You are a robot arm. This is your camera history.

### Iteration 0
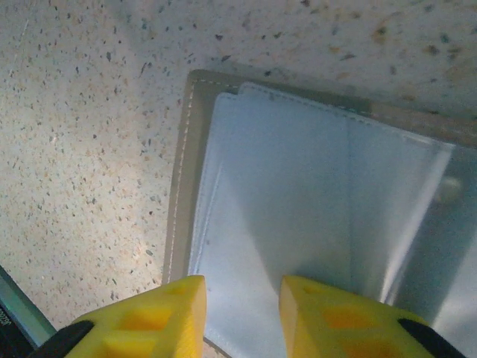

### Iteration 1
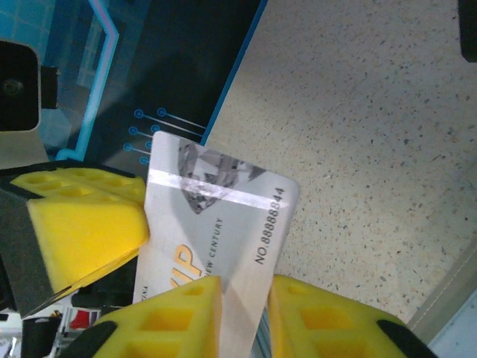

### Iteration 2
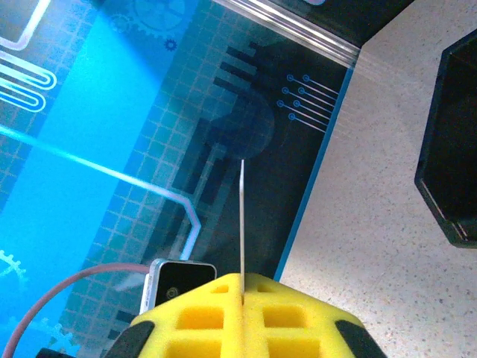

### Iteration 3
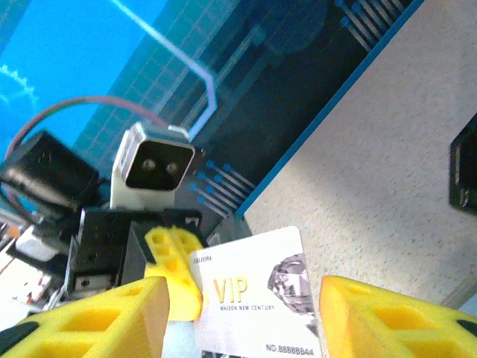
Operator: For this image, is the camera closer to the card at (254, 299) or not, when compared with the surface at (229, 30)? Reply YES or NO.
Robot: YES.
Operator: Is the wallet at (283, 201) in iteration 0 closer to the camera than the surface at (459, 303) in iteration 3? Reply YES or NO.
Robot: YES.
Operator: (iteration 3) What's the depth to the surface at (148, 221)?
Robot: 21 centimeters.
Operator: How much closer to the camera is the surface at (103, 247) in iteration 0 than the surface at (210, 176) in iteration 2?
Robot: 52 centimeters.
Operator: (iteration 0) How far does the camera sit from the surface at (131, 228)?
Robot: 14 centimeters.
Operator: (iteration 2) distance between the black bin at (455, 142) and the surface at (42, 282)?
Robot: 73 centimeters.
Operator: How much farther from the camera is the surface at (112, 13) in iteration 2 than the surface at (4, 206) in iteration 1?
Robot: 56 centimeters.
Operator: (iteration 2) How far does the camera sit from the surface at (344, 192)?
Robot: 52 centimeters.
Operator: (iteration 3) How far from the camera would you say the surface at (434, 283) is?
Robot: 29 centimeters.
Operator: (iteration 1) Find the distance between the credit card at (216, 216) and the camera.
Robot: 9 centimeters.
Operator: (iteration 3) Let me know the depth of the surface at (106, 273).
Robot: 21 centimeters.
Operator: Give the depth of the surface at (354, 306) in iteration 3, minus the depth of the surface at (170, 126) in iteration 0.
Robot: -5 centimeters.
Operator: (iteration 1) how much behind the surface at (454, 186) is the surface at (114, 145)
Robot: 41 centimeters.
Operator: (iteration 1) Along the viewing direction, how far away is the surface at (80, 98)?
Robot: 52 centimeters.
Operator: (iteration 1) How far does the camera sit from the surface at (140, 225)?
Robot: 11 centimeters.
